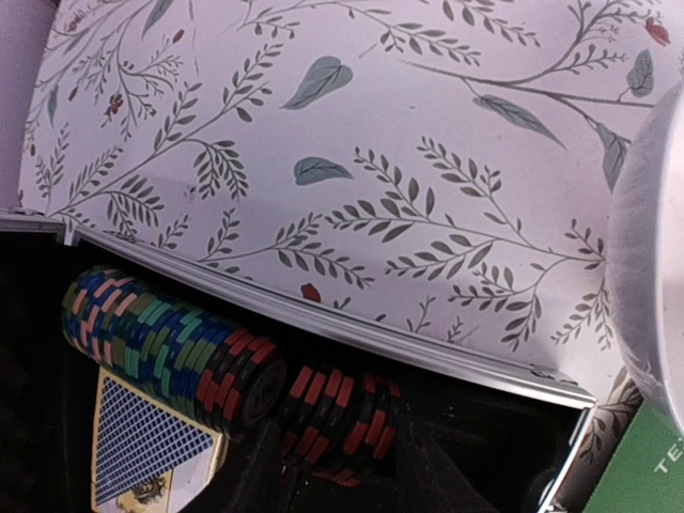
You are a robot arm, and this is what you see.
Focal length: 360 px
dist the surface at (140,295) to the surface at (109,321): 0.015 m
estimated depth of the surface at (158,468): 0.121 m
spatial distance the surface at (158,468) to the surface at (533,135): 0.204 m
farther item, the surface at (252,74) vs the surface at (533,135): the surface at (252,74)
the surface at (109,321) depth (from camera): 0.107 m
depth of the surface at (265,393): 0.104 m
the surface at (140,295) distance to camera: 0.116 m
